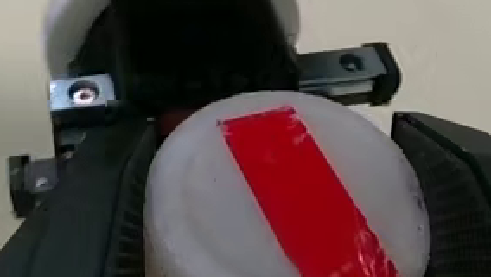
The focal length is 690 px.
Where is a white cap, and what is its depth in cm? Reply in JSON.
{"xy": [287, 232], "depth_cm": 8.1}
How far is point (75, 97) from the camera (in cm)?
13.6
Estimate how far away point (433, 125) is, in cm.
9.2
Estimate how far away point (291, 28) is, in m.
0.157
